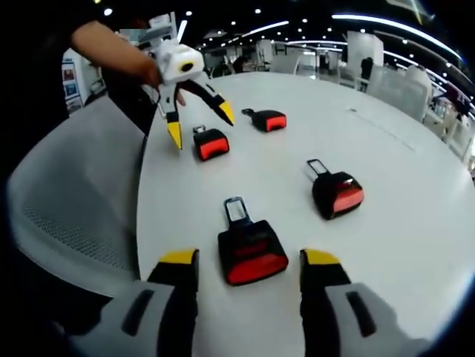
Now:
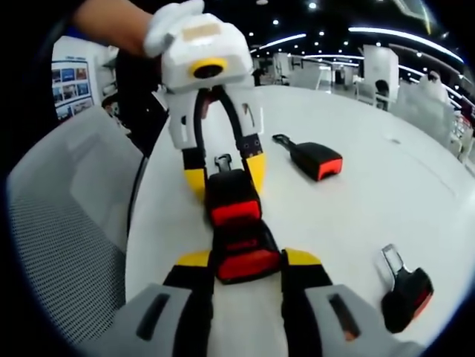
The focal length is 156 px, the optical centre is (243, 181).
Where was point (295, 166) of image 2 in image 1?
[254, 126]
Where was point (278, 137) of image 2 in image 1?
[246, 111]
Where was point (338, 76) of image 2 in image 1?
[322, 61]
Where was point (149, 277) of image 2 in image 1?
[155, 193]
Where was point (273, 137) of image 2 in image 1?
[242, 110]
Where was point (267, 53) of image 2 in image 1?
[250, 40]
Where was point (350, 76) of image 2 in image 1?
[335, 61]
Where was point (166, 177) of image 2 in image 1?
[164, 143]
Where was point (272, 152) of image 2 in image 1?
[239, 120]
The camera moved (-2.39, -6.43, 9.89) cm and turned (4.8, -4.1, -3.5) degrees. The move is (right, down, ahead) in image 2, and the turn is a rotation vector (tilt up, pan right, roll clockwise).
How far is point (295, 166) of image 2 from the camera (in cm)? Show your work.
In image 1: (254, 126)
Lens distortion: small
With the camera's turn undone = (254, 126) rotated by (-4.8, 4.1, 3.5) degrees = (268, 141)
Shift in x = 268 - 295 = -27 px
Pixels from centre = 268 - 243 = 25 px
Depth = (focal length * move right - pixels from centre * move ahead) / shift = (156 * (-2.39) - 25 * 9.89) / (-27) = (-372.84 - 247.25) / (-27) = -620.09 / (-27) = 23.0 cm
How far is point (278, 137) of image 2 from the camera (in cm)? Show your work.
In image 1: (246, 111)
Lens distortion: too large to triangulate
Estimated depth ~ 29.4 cm
